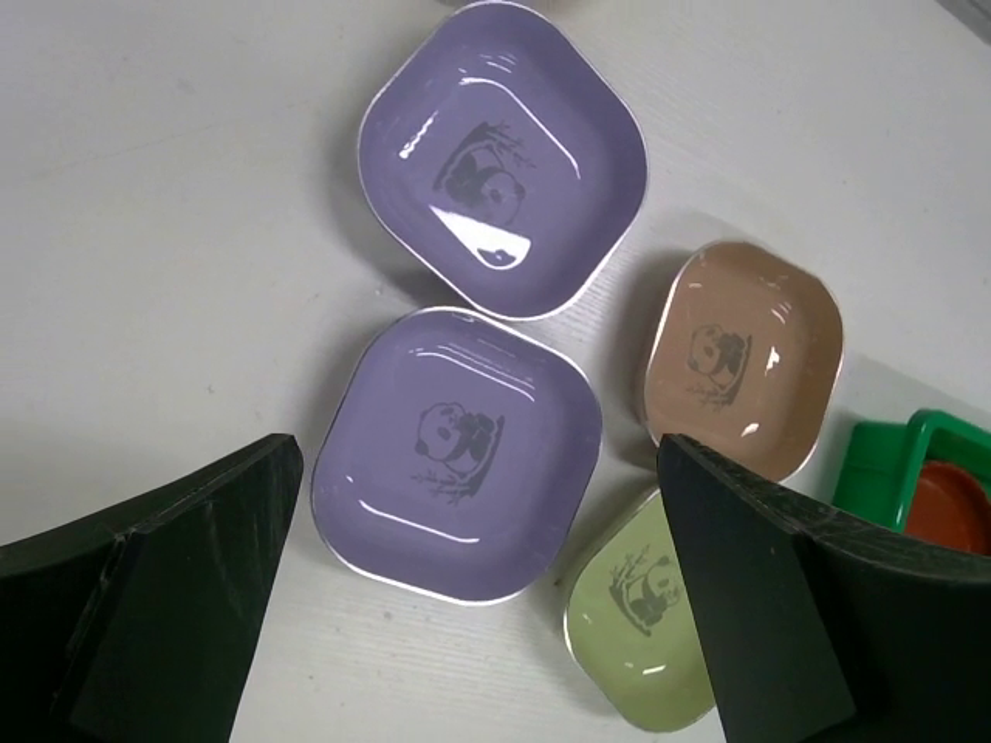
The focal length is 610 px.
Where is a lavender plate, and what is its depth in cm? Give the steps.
Location: (504, 155)
Edges: (402, 67), (610, 253)
Size in the image = √((610 - 402)² + (253 - 67)²) = 279 px
Physical size ≈ 14.2 cm
Distance from the camera = focal length × physical size / size in the image = 610 × 14.2 / 279 = 31.0 cm
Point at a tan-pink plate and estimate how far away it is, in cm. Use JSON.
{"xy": [745, 359], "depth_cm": 41.2}
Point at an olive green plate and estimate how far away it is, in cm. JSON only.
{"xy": [630, 635], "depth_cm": 39.7}
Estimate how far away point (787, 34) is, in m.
0.409
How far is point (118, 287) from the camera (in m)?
0.283
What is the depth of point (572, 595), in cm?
34.1
